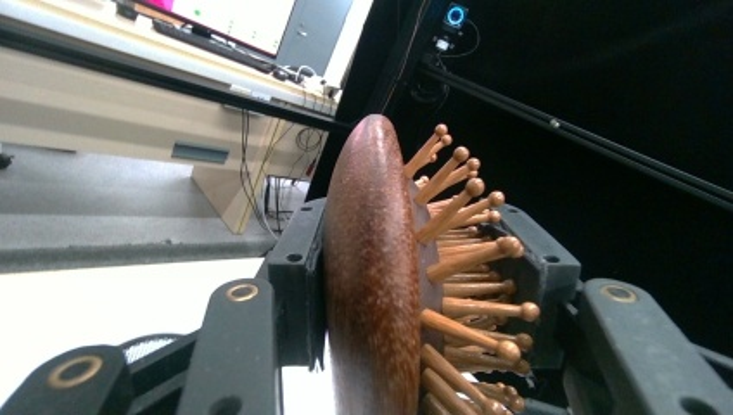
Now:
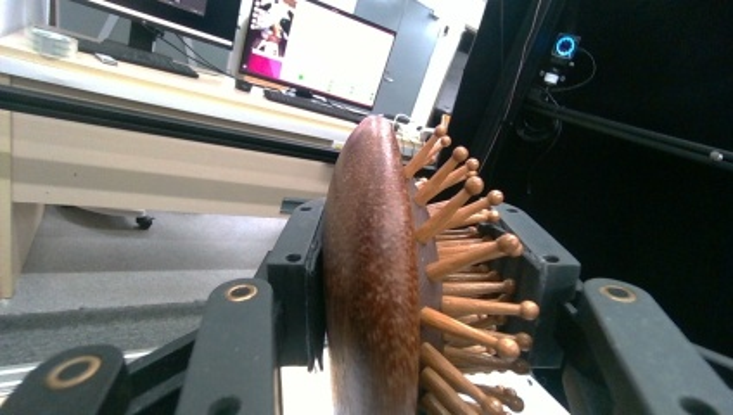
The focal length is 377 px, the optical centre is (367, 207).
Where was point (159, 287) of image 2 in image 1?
[23, 232]
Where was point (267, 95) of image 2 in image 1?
[156, 27]
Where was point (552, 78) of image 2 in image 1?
[443, 45]
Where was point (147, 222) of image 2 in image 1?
[5, 160]
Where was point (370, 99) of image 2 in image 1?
[274, 47]
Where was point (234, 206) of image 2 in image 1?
[116, 146]
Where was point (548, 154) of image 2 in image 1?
[436, 116]
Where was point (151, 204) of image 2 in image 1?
[9, 137]
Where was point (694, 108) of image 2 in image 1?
[546, 83]
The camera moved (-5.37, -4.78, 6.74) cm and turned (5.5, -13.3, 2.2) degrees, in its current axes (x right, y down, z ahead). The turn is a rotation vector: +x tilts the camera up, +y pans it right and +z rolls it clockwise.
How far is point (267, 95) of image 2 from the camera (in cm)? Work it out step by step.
Same point in image 1: (156, 27)
Lens distortion: small
Without the rotation = (156, 27) rotated by (-5.5, 13.3, -2.2) degrees = (260, 89)
Disparity in x = 260 - 267 = -7 px, too small to triangulate
Depth by eye ≈ 141.5 cm
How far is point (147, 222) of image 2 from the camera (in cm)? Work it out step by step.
Same point in image 1: (5, 160)
Lens distortion: small
Without the rotation = (5, 160) rotated by (-5.5, 13.3, -2.2) degrees = (145, 211)
Disparity in y = 211 - 222 = -11 px
Pixels from centre = 211 - 207 = 4 px
Depth = (focal length * move down - pixels from centre * move ahead) / disparity = (377 * (-4.78) - 4 * 6.74) / (-11) = (-1802.06 - 26.96) / (-11) = -1829.02 / (-11) = 166.3 cm
